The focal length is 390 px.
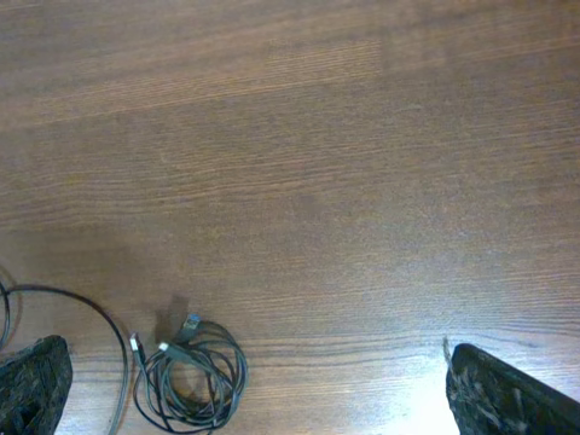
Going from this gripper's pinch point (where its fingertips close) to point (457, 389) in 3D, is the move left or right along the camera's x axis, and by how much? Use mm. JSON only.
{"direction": "right", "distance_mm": 46}

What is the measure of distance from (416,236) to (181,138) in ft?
0.813

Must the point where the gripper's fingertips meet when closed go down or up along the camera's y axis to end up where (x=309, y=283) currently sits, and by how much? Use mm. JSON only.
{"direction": "down", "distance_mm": 29}

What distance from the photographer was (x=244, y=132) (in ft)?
1.261

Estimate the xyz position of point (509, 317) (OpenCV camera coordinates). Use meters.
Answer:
(0.206, 0.094, 0.384)

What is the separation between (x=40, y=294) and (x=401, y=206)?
37.5 cm

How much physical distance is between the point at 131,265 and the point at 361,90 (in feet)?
0.939

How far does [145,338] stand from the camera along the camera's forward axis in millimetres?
384

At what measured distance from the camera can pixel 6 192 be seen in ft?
1.262

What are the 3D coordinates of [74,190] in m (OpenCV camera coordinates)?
(-0.221, -0.028, 0.385)

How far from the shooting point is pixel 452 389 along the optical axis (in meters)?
0.097

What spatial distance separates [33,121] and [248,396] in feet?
1.168

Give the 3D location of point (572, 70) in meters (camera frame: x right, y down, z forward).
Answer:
(0.264, -0.138, 0.384)

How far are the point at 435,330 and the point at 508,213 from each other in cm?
13.0

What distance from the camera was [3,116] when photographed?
0.385 meters

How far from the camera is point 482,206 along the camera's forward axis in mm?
384

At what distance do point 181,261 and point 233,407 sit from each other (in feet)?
0.492

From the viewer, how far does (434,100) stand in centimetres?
38.4

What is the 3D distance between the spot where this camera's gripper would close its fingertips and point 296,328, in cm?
29.9

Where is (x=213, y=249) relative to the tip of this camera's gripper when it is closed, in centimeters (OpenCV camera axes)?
(-6.9, -0.3, 29.0)

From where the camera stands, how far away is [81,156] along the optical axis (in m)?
0.385

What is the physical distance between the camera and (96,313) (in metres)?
0.385
